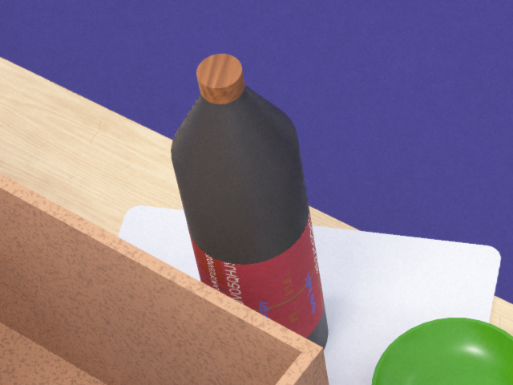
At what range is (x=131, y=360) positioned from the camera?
1449 millimetres

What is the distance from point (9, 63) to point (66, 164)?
0.133 meters

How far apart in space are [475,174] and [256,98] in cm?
115.4

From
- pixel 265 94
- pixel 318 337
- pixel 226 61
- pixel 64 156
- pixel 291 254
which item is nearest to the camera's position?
pixel 226 61

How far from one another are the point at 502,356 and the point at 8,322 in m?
0.388

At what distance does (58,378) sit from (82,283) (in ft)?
0.495

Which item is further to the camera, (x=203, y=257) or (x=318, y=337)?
(x=318, y=337)

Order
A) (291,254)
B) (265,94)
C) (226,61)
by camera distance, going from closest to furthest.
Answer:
(226,61) < (291,254) < (265,94)

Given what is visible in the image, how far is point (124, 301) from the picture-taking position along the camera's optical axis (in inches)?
54.22

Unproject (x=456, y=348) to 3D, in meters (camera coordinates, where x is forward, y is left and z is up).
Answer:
(1.495, -0.152, -0.118)

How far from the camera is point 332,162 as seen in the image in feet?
8.117

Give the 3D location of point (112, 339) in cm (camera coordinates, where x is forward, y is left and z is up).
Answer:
(144.3, 10.5, -10.8)

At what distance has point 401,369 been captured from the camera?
148.7cm

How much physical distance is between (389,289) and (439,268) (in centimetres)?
4.4

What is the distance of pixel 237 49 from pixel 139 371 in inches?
47.23

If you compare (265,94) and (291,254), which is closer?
(291,254)

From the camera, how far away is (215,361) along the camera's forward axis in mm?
1353

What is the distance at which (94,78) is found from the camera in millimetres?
2609

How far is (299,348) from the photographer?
125.7 cm

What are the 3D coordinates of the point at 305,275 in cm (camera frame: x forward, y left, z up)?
(142.7, -3.6, -6.0)

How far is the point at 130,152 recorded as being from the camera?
1665mm

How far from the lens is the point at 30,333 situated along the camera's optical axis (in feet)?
5.053

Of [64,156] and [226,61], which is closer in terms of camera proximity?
[226,61]
